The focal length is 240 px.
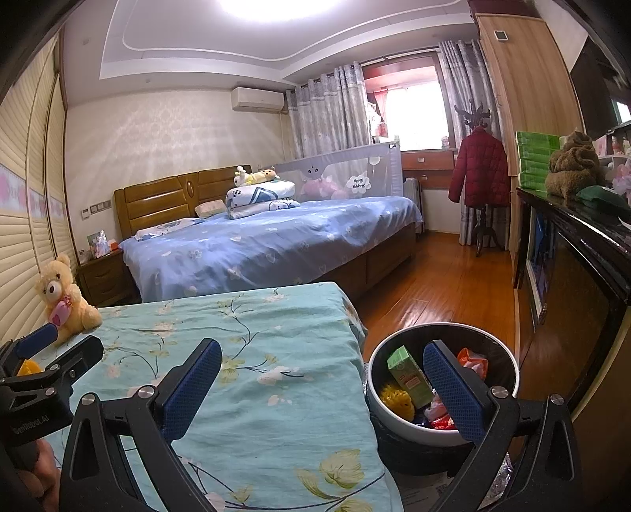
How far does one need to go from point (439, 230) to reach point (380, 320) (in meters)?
1.685

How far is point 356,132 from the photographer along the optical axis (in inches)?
94.31

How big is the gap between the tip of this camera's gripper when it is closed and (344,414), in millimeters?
121

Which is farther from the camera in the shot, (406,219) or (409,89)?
(409,89)

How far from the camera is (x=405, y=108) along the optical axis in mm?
2302

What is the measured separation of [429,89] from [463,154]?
4.033 ft

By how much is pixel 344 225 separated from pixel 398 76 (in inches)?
101.03

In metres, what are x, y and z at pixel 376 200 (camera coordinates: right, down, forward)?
(0.367, -0.465, 1.535)

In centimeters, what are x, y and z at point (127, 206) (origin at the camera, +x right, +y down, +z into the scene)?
(-181.3, -60.1, 168.7)

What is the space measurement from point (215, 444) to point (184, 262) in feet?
1.879

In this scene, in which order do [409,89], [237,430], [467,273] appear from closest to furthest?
1. [237,430]
2. [467,273]
3. [409,89]

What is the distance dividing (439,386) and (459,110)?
2337 mm

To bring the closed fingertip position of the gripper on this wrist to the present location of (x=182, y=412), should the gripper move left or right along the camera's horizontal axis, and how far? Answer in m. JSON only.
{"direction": "left", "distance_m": 0.050}

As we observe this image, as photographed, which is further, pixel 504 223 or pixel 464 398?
pixel 504 223

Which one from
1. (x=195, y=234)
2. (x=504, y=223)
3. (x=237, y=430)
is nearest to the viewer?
(x=237, y=430)

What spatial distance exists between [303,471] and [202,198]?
2668 mm

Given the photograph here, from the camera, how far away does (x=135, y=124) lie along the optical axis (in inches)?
61.48

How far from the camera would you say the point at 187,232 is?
1417mm

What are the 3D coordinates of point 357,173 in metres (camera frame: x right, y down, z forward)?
(0.314, -0.829, 1.938)

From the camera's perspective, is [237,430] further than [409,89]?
No

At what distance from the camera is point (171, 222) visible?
6.334 ft

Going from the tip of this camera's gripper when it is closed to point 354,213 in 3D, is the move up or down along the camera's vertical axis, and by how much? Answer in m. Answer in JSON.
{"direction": "up", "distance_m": 0.317}

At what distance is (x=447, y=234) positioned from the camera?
2.362 metres

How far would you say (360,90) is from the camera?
2.150m

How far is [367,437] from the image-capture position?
0.170 meters

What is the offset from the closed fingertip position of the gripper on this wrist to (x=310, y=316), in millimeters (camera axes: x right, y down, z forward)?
(-16, 33, 239)

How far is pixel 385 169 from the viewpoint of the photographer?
1.755 meters
